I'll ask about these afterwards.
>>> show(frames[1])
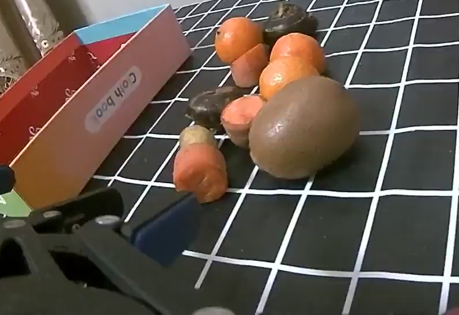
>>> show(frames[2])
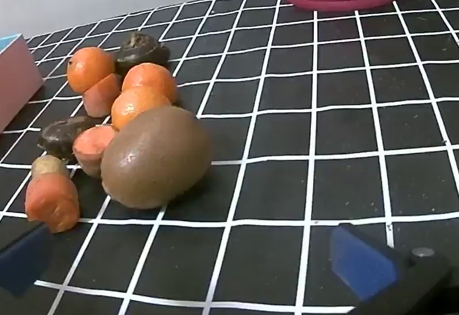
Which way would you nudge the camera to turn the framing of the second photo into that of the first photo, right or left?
Left.

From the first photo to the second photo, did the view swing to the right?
Yes.

